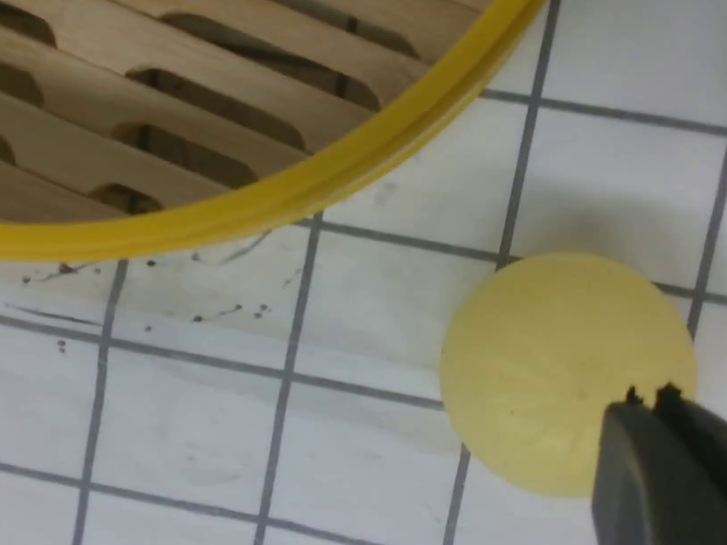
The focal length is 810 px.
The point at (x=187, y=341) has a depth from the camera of 8.2 inches.
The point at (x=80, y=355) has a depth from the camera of 8.3 inches.
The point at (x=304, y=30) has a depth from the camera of 7.1 inches.
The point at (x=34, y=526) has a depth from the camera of 8.5 inches.
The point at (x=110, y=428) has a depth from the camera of 8.3 inches.
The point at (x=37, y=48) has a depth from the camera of 7.1 inches.
